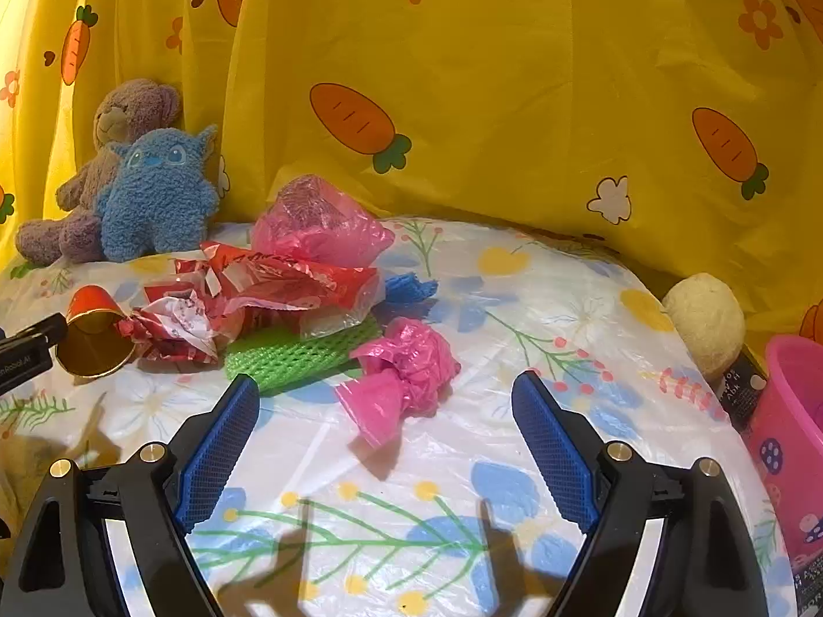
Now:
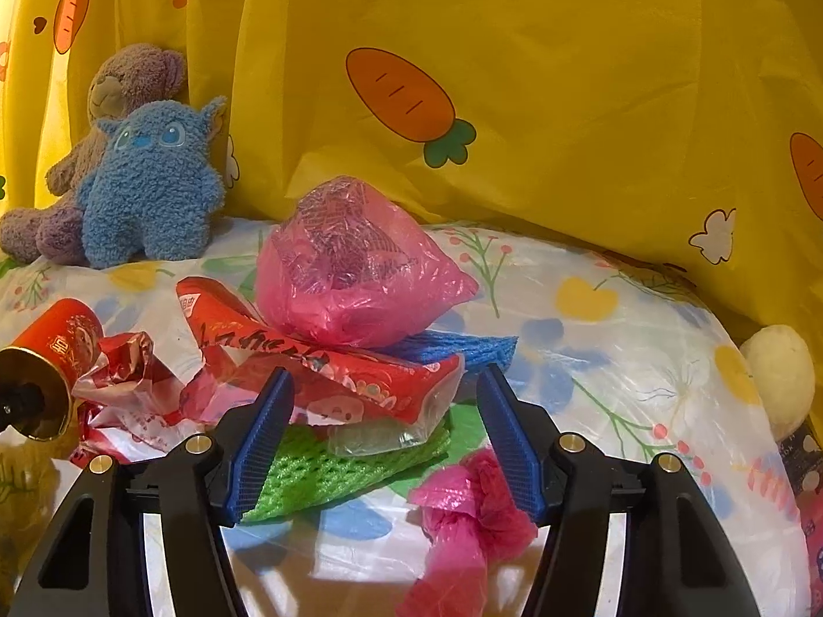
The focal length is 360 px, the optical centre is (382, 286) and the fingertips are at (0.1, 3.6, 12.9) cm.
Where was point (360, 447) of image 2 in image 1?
[320, 331]
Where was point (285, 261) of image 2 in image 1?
[271, 226]
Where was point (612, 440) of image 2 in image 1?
[516, 348]
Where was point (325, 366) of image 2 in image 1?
[295, 264]
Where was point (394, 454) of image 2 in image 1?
[342, 336]
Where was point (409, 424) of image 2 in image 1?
[348, 310]
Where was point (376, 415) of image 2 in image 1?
[328, 304]
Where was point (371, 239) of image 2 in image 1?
[324, 208]
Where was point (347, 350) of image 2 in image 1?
[309, 259]
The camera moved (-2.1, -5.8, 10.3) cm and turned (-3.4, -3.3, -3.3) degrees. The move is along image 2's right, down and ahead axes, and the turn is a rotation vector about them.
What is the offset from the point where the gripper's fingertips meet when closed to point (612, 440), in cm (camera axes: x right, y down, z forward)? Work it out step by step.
Same point in image 1: (516, 348)
Lens distortion: too large to triangulate
Depth by eye ~ 18.5 cm
Right of the camera ~ 15.1 cm
Down from the camera ~ 10.2 cm
From the fingertips = (right, down, depth) - fingertips = (15.1, 10.2, 18.5) - (0.1, 3.6, 12.9) = (15.0, 6.6, 5.6) cm
Between the fingers? no
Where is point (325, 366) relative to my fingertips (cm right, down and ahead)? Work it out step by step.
Same point in image 1: (295, 264)
Lens distortion: small
Corrected for the turn = (295, 264) rotated by (3.4, 3.3, 3.3) degrees = (318, 238)
Disparity in y = 238 - 366 = -128 px
Pixels from centre = 238 - 286 = -48 px
Depth = (focal length * move down - pixels from centre * move ahead) / disparity = (360 * (-5.8) - (-48) * 10.3) / (-128) = (-2088 - (-494.4)) / (-128) = -1593.6 / (-128) = 12.4 cm
Right of the camera = (x - centre x) * depth / focal length = (325 - 382) * 12.4 / 360 = -2.0 cm
Down from the camera = (y - centre y) * depth / focal length = (366 - 286) * 12.4 / 360 = 2.8 cm
From the fingertips = (right, down, depth) - fingertips = (-2.0, 2.8, 12.4) - (0.1, 3.6, 12.9) = (-2.1, -0.8, -0.5) cm
Between the fingers? maybe
